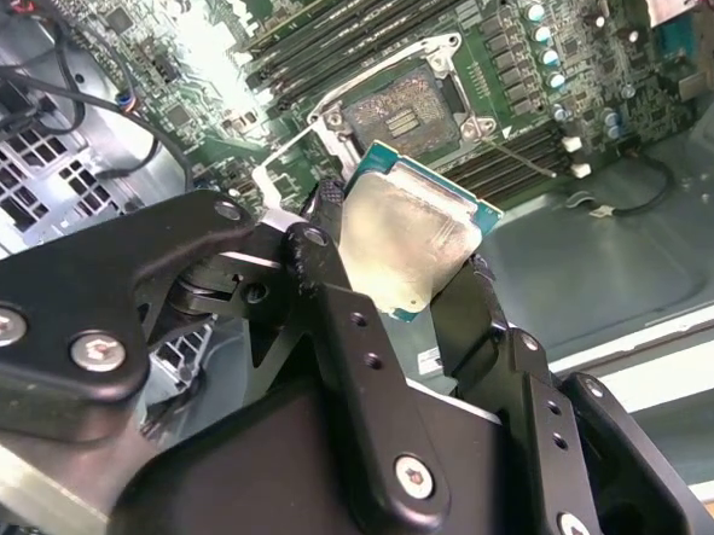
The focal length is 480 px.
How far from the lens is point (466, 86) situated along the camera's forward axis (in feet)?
0.94

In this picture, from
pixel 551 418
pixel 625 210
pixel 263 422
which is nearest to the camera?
pixel 263 422

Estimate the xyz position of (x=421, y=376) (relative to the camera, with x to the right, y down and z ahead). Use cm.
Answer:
(3.5, 6.0, 26.2)

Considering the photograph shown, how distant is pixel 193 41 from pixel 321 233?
22.0 centimetres

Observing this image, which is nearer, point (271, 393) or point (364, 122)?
point (271, 393)

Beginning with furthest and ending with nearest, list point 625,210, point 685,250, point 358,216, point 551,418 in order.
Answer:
1. point 625,210
2. point 685,250
3. point 358,216
4. point 551,418

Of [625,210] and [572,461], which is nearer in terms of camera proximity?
[572,461]

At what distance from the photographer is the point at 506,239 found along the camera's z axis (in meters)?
0.32

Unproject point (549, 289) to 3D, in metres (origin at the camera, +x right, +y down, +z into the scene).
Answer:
(0.106, 0.012, 0.263)

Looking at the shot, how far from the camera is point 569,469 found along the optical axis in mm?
78

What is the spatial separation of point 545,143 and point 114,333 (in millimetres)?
295

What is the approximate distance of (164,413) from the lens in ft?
1.11

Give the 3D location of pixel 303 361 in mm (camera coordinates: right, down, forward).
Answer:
(-10, 18, 91)

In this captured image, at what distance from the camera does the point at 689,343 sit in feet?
0.66

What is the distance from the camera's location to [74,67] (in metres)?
0.30

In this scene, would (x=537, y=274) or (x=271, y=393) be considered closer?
(x=271, y=393)

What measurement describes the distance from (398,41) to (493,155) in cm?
9.3

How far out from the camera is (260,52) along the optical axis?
0.27m

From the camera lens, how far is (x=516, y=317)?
10.21 inches

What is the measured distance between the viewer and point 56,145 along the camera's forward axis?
31.7cm

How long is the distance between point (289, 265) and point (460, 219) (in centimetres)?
5.7

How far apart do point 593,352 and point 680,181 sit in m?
0.13

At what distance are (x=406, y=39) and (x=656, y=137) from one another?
172 millimetres
